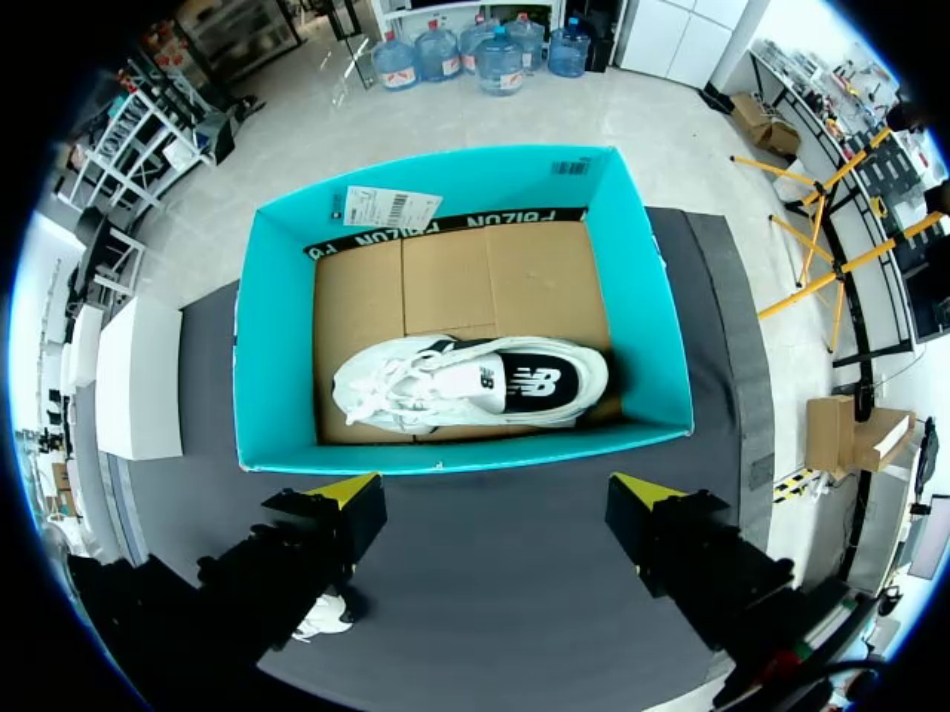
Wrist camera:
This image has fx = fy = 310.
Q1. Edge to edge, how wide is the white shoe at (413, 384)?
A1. 76mm

